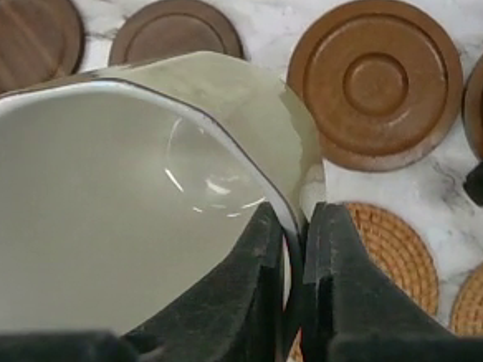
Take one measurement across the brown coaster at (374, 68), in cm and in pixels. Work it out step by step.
True size ≈ 10.7 cm
Edge pixels: (341, 5), (418, 157)
Size in the image = √((418 − 341)² + (157 − 5)²) = 170 px
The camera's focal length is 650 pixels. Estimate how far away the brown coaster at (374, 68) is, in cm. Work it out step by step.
Depth = focal length × true size ÷ size in the image = 650 × 10.7 ÷ 170 = 40.9 cm
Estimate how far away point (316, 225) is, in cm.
12.5
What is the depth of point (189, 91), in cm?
14.3
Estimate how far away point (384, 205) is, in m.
0.405
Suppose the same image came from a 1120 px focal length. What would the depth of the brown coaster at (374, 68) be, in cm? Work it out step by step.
Depth = focal length × true size ÷ size in the image = 1120 × 10.7 ÷ 170 = 70.5 cm
